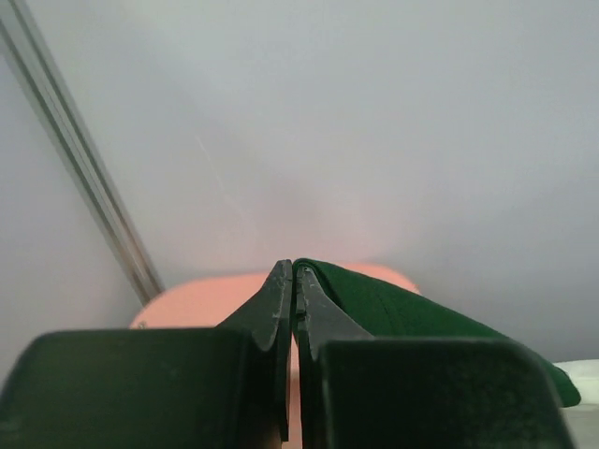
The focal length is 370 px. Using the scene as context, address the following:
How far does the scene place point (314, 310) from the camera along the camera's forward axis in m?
0.096

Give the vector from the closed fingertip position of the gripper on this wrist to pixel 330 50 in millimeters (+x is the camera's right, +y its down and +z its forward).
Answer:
(34, -210, 241)

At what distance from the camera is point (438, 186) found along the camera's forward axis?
464 millimetres

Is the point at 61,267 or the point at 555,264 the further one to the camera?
the point at 555,264

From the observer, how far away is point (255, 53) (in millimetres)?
399

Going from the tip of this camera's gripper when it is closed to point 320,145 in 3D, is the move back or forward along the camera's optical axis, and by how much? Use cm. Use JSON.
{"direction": "forward", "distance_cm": 30.1}

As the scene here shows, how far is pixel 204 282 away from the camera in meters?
0.581

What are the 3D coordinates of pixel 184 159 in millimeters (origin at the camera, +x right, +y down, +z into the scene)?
(-152, -90, 478)

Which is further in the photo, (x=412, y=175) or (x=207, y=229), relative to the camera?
(x=207, y=229)

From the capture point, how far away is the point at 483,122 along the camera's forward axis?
41.5 centimetres

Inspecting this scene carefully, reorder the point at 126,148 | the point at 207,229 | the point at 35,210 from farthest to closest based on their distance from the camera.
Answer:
the point at 207,229
the point at 126,148
the point at 35,210

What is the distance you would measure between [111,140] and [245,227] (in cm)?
21.0

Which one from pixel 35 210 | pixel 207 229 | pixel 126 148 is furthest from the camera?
pixel 207 229

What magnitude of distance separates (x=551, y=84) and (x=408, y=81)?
0.151 metres

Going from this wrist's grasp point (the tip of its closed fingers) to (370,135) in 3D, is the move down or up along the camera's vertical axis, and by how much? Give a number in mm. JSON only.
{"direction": "up", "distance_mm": 131}

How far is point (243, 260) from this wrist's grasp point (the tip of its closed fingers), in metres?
0.424

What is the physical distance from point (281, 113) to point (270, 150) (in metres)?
0.048

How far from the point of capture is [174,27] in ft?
1.288

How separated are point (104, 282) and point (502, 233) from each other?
1.835 feet

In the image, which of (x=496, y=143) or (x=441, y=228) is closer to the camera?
(x=496, y=143)

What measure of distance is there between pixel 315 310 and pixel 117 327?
565 millimetres

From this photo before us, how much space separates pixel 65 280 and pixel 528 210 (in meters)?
0.597

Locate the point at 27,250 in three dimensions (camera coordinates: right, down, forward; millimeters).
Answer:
(-308, 25, 406)

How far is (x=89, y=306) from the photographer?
487 mm

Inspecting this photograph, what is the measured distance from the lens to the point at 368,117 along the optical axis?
42.5 centimetres

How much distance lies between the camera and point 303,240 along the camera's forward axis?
531 millimetres

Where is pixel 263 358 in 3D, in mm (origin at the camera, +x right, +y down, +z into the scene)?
(-4, 15, 41)
